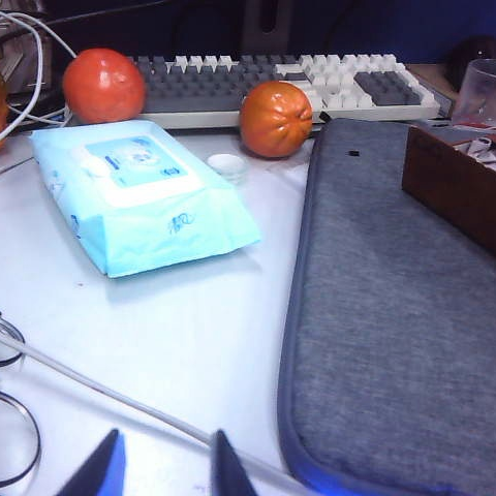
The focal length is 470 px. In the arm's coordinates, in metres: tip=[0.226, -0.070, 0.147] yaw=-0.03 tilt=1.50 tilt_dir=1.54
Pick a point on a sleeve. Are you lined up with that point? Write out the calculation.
Sleeve: at (411, 311)
Spot straight below the gripper: below the picture
Error right in the picture ≈ 0.128 m
Error up in the picture ≈ 0.160 m
Picture right, in the arm's axes = (cos(yaw), sin(yaw)) = (cos(-0.03), sin(-0.03)) = (1.000, -0.030)
Picture up, in the arm's axes = (-sin(yaw), cos(yaw)) = (0.030, 1.000)
Move = error right · picture right + error up · picture up = 0.128 · (1.000, -0.030) + 0.160 · (0.030, 1.000) = (0.133, 0.156) m
Goal = tip + move = (0.226, -0.070) + (0.133, 0.156) = (0.359, 0.086) m
Distance to move = √(0.133² + 0.156²) = 0.205 m
Lined up (within 0.02 m)? 0.205 ≥ 0.02, so no
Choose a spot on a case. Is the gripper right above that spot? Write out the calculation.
Case: at (473, 197)
Spot straight below the gripper: below the picture
Error right in the picture ≈ 0.190 m
Error up in the picture ≈ 0.239 m
Picture right, in the arm's axes = (cos(yaw), sin(yaw)) = (cos(-0.03), sin(-0.03)) = (1.000, -0.030)
Picture up, in the arm's axes = (-sin(yaw), cos(yaw)) = (0.030, 1.000)
Move = error right · picture right + error up · picture up = 0.190 · (1.000, -0.030) + 0.239 · (0.030, 1.000) = (0.197, 0.233) m
Goal = tip + move = (0.226, -0.070) + (0.197, 0.233) = (0.423, 0.163) m
Distance to move = √(0.197² + 0.233²) = 0.305 m
Lined up (within 0.02 m)? 0.305 ≥ 0.02, so no
